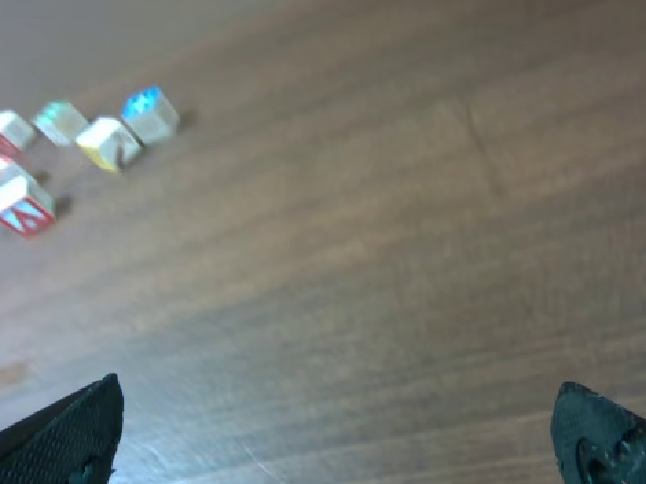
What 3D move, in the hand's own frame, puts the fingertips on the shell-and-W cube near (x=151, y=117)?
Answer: 6.2 inches to the left, then 0.4 inches up, then 11.9 inches forward
